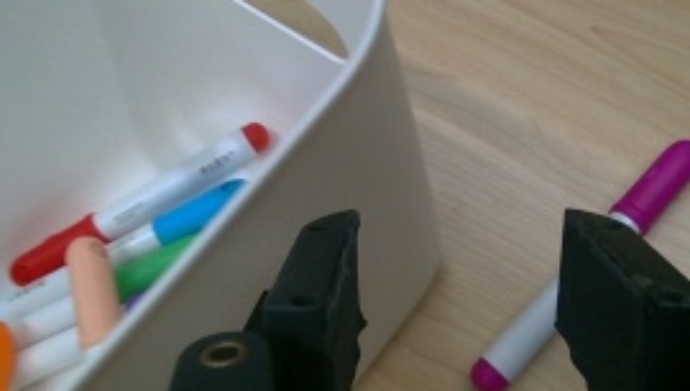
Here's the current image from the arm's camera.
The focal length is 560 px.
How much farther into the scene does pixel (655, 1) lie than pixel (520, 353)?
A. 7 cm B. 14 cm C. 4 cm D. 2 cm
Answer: A.
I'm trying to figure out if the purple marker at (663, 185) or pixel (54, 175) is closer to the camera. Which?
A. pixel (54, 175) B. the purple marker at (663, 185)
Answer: B.
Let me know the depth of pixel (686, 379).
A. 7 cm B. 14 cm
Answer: A.
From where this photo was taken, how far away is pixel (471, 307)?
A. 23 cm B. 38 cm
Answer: A.
